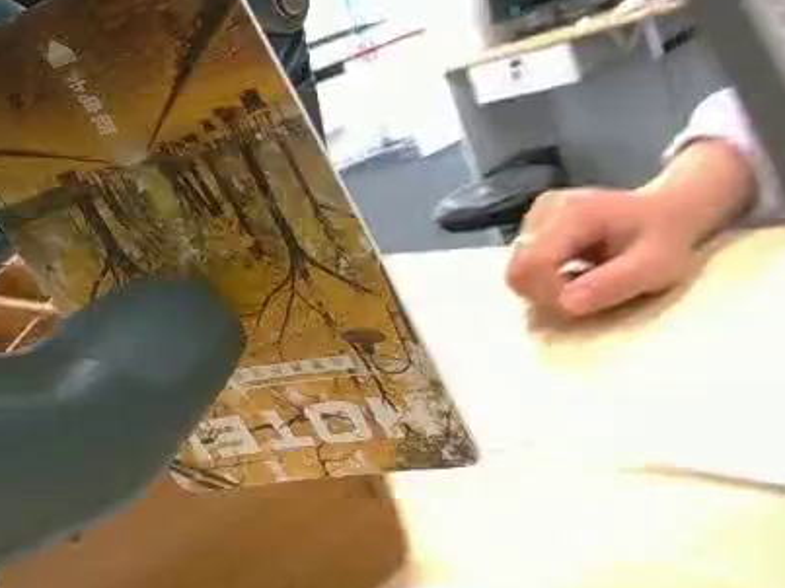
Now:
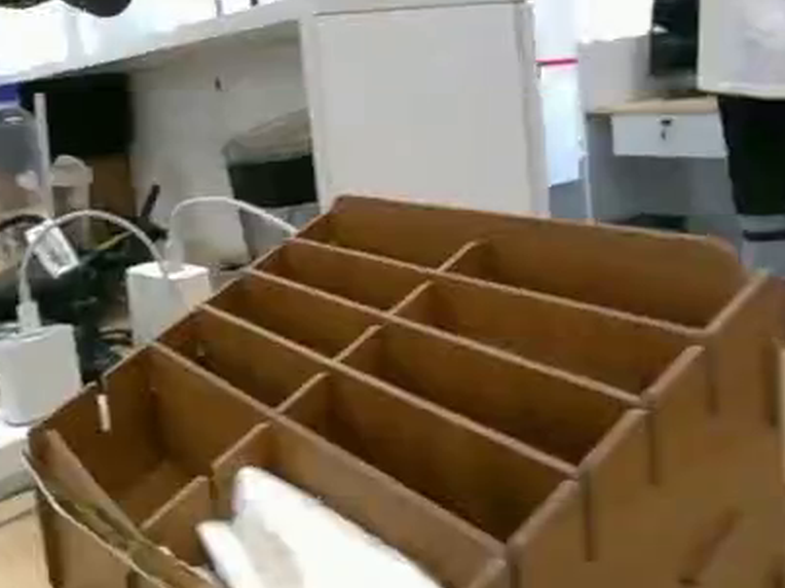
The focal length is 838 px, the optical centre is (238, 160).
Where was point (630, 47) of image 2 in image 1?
[474, 3]
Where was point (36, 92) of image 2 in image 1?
out of view
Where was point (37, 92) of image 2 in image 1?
out of view
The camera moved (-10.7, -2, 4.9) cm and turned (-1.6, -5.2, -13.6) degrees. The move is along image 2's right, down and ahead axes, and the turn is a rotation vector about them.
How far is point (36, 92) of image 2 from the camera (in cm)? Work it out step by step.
In image 1: out of view, so can't triangulate
Depth by eye ~ 105.7 cm
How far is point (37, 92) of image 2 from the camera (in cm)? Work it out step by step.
In image 1: out of view, so can't triangulate
Depth by eye ~ 105.9 cm
